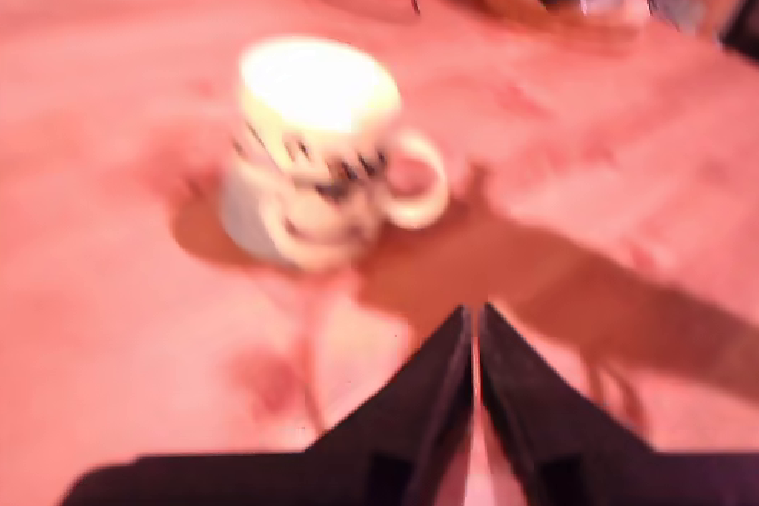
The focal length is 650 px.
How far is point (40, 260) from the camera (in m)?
0.281
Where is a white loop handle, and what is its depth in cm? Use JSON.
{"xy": [416, 211], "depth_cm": 34.9}
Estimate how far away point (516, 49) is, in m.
0.617
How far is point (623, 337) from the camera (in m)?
0.337
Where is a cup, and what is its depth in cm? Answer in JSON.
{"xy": [307, 198], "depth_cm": 29.2}
